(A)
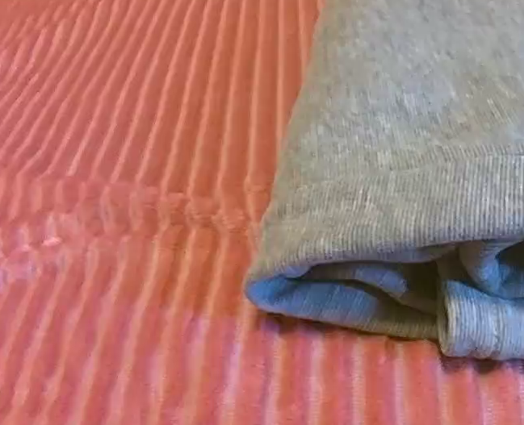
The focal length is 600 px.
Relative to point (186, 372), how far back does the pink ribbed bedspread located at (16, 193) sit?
My estimate is 8.6 centimetres.

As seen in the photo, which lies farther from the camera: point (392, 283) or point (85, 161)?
My answer is point (85, 161).

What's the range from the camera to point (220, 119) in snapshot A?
I'd say 29.7 centimetres.

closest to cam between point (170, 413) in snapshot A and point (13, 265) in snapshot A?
Point (170, 413) in snapshot A is nearer the lens.

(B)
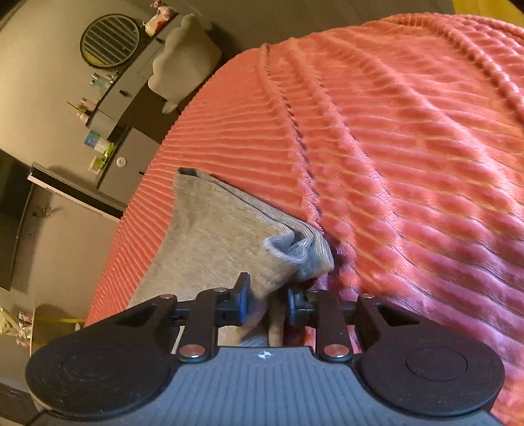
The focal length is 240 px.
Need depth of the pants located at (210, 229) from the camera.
22.8 centimetres.

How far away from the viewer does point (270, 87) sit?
Roughly 25.3 centimetres from the viewpoint.

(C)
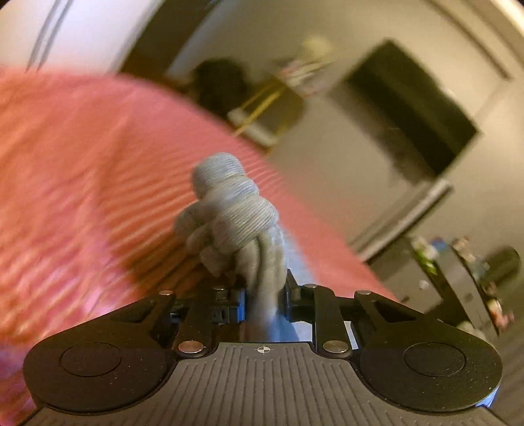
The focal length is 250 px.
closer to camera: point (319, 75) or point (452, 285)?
I'd say point (452, 285).

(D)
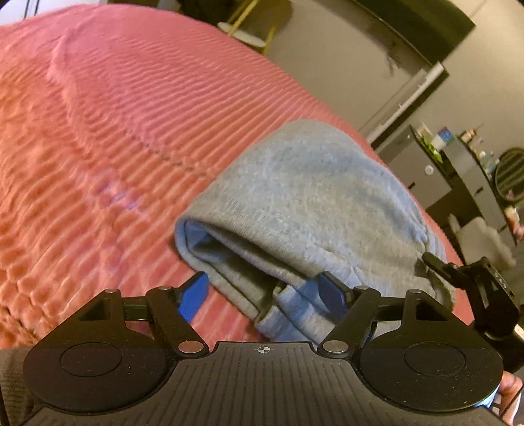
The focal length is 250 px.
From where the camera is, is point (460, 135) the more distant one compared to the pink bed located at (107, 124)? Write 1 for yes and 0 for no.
1

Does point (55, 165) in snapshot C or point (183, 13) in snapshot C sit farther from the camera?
Point (183, 13) in snapshot C.

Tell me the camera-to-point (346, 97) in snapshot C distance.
The depth is 152.8 centimetres.

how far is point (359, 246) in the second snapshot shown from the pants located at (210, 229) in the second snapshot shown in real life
~14.0 centimetres

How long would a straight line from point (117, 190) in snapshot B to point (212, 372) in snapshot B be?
Somewhere around 136.0 centimetres.

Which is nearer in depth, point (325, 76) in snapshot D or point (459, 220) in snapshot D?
That's point (459, 220) in snapshot D.

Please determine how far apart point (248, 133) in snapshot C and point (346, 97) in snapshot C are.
That's roughly 74.3 centimetres.

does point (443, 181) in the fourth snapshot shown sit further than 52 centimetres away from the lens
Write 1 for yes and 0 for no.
1

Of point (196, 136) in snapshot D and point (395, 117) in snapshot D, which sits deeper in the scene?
Point (395, 117) in snapshot D is deeper.

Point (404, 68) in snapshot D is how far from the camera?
Roughly 123.7 centimetres.

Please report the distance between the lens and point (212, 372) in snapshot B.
Its depth is about 5.1 centimetres.

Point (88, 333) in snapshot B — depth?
The depth is 5.5 centimetres.

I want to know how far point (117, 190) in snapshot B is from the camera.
I'd say 114.8 centimetres.

